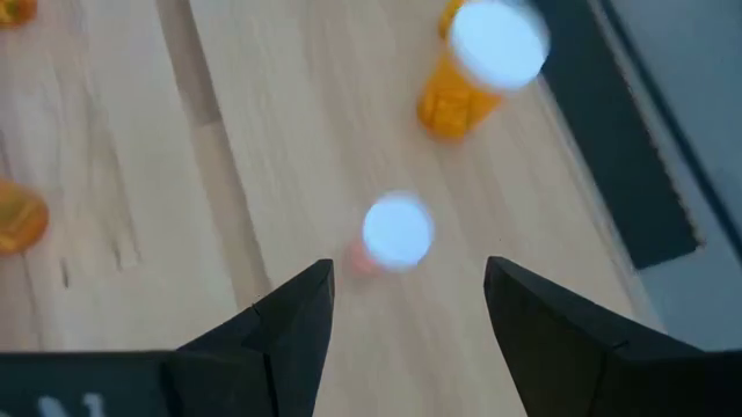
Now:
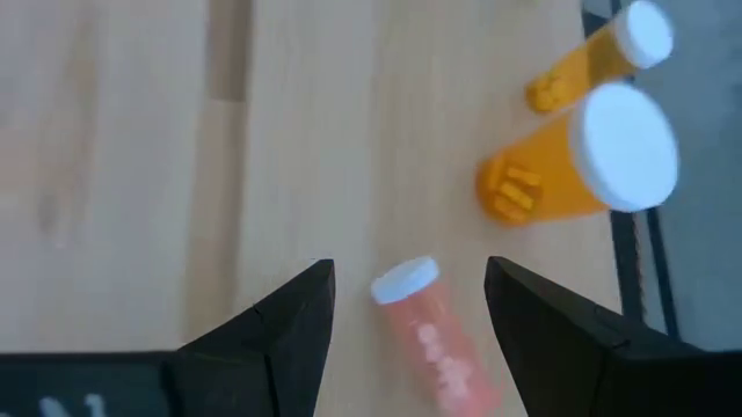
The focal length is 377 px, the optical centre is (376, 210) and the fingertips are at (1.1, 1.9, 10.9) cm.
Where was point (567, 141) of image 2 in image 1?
[454, 53]
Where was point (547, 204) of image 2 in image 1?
[477, 108]
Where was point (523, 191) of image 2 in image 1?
[456, 105]
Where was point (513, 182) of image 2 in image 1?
[446, 99]
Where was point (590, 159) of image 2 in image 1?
[471, 60]
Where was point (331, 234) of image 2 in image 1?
[322, 199]
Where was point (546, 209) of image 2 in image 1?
[478, 112]
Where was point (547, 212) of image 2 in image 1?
[480, 114]
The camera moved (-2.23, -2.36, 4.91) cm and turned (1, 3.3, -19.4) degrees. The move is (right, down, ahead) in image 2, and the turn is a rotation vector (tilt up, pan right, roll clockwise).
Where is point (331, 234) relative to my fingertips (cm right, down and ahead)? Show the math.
In image 1: (322, 199)
Lens distortion: small
Corrected for the turn = (322, 199) rotated by (-1, -3.3, 19.4) degrees = (306, 184)
Parallax in y = 184 − 234 = -50 px
Pixels from centre = 184 − 210 = -26 px
Depth = (focal length × move down − pixels from centre × move ahead) / parallax = (377 × (-2.36) − (-26) × 4.91) / (-50) = (-889.72 − (-127.66)) / (-50) = -762.06 / (-50) = 15.2 cm
Right of the camera = (x − centre x) × depth / focal length = (331 − 376) × 15.2 / 377 = -1.8 cm
Down from the camera = (y − centre y) × depth / focal length = (234 − 210) × 15.2 / 377 = 1.0 cm
Offset = (right, down, depth) − fingertips = (-1.8, 1.0, 15.2) − (1.1, 1.9, 10.9) = (-2.9, -0.9, 4.3) cm
Between the fingers? no
